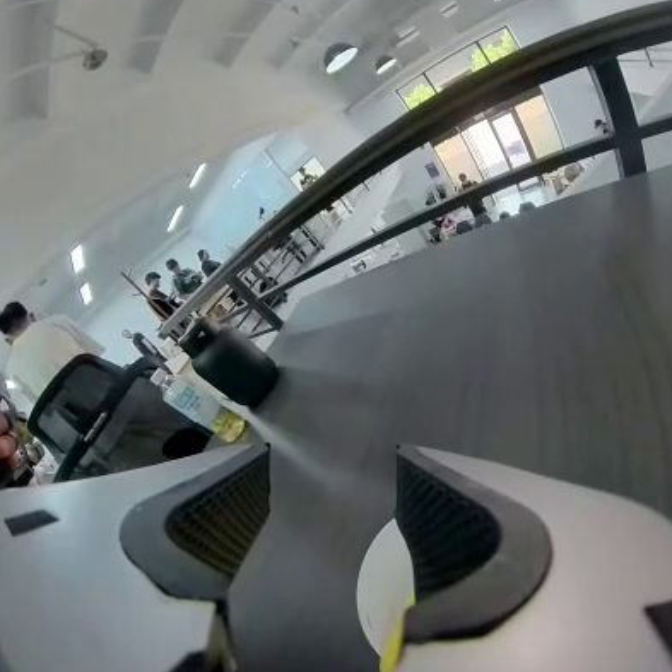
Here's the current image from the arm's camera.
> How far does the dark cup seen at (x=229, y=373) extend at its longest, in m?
0.226 m
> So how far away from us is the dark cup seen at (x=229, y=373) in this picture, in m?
0.537 m
